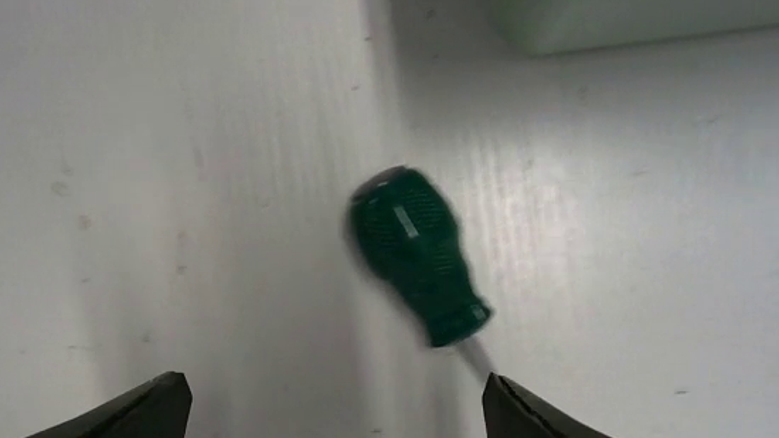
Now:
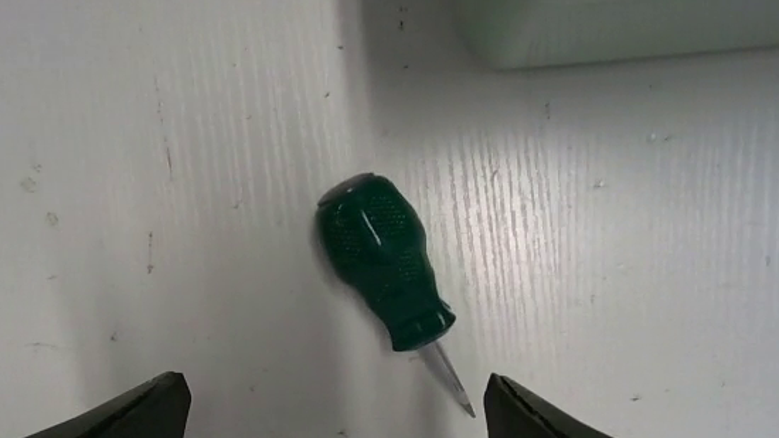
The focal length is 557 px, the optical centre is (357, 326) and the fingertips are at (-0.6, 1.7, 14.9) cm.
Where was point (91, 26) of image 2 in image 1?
[115, 25]
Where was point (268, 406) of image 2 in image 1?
[297, 404]
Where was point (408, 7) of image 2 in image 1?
out of view
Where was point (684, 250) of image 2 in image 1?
[729, 237]
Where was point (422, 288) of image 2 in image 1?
[458, 282]
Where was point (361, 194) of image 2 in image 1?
[394, 188]
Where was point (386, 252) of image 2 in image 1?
[420, 246]
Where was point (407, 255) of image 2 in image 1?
[441, 249]
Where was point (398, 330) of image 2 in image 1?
[435, 326]
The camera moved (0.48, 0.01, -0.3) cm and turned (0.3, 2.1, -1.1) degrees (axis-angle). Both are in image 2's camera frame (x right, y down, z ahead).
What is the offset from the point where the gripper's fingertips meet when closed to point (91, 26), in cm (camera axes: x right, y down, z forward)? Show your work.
In image 1: (115, 25)
Lens distortion: small
Without the rotation = (115, 25) rotated by (-0.3, -2.1, 1.1) degrees = (97, 19)
Parallax in y = 19 − 26 = -7 px, too small to triangulate
Estimated depth ≈ 19.9 cm
Right of the camera ≈ -9.7 cm
Down from the camera ≈ -10.9 cm
Offset = (right, down, depth) − fingertips = (-9.7, -10.9, 19.9) − (-0.6, 1.7, 14.9) = (-9.1, -12.6, 5.0) cm
Is that point where the fingertips would close? no
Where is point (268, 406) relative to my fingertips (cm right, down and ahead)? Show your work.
In image 1: (297, 404)
Lens distortion: small
Without the rotation = (297, 404) rotated by (-0.3, -2.1, 1.1) degrees = (275, 406)
Parallax in x = 275 − 268 = 7 px, too small to triangulate
Estimated depth ≈ 22.0 cm
Right of the camera = (x − centre x) × depth ÷ focal length = (268 − 357) × 22.0 ÷ 557 = -3.5 cm
Down from the camera = (y − centre y) × depth ÷ focal length = (406 − 326) × 22.0 ÷ 557 = 3.2 cm
Offset = (right, down, depth) − fingertips = (-3.5, 3.2, 22.0) − (-0.6, 1.7, 14.9) = (-2.9, 1.5, 7.1) cm
Is that point where the fingertips would close? no
